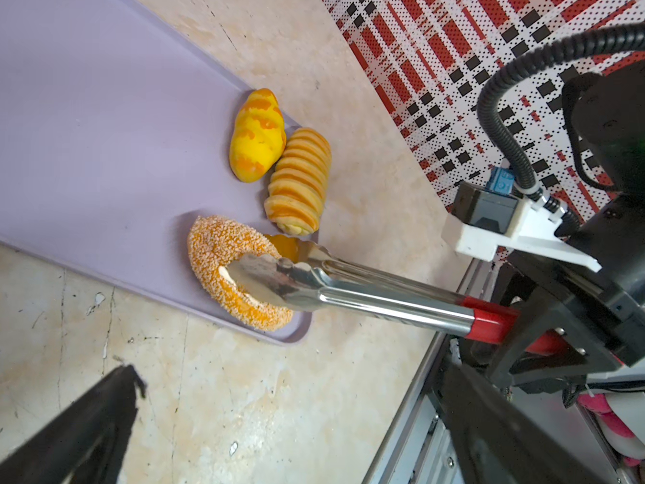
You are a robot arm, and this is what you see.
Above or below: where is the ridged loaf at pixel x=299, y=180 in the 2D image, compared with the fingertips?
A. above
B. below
A. above

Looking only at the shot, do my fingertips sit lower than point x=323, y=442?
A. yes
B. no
B. no

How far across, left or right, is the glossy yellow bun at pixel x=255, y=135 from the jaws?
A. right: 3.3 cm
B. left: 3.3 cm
B. left: 3.3 cm

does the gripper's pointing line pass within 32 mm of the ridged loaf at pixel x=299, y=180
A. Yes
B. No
B. No

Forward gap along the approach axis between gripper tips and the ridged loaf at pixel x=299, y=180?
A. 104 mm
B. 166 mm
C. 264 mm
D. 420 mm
C. 264 mm

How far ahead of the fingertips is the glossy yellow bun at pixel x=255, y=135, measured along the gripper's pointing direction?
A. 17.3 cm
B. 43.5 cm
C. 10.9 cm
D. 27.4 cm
D. 27.4 cm

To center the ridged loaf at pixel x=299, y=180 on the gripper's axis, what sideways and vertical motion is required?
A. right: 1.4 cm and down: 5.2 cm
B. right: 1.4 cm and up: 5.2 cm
A. right: 1.4 cm and down: 5.2 cm

